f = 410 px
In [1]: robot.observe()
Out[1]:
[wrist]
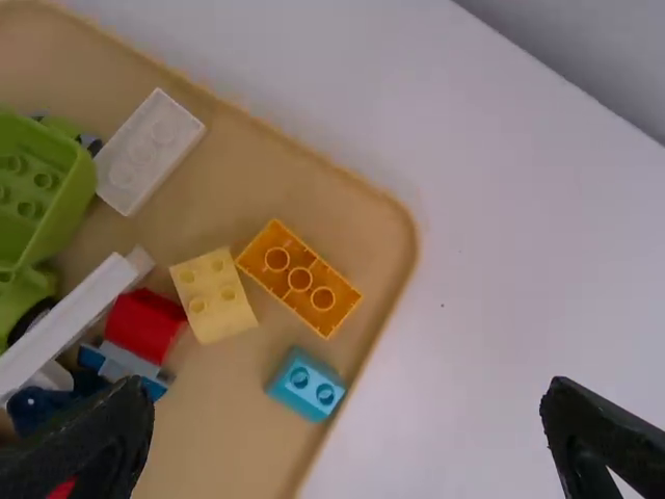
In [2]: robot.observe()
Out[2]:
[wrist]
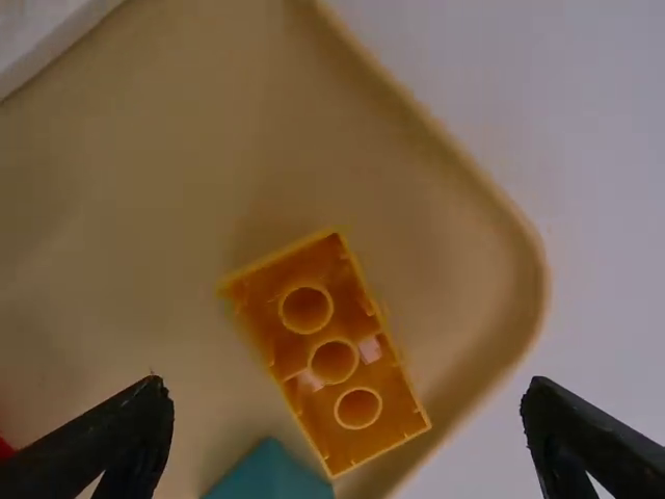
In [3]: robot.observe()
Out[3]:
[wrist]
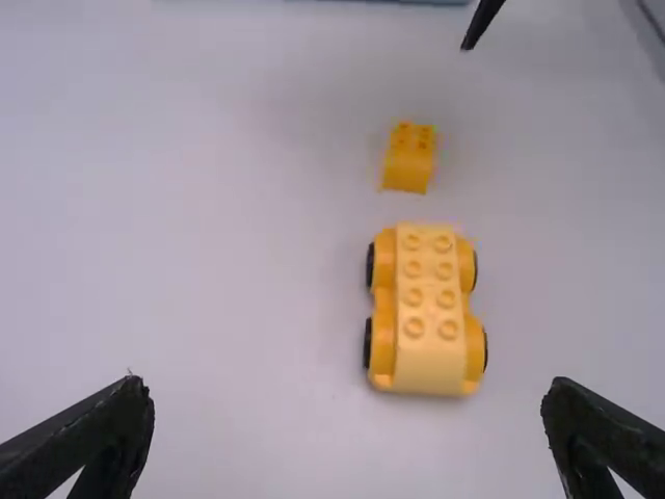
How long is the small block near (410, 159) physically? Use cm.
5.0
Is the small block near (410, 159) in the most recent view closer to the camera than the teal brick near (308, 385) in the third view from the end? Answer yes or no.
No
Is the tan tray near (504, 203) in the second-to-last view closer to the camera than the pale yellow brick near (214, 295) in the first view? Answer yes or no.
Yes
